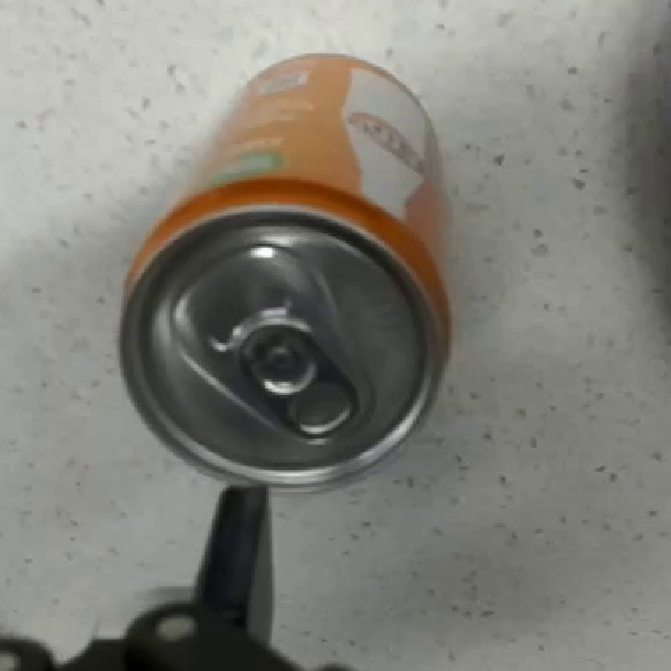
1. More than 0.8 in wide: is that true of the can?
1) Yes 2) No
1
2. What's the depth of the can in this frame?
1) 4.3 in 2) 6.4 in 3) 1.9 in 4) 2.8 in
2
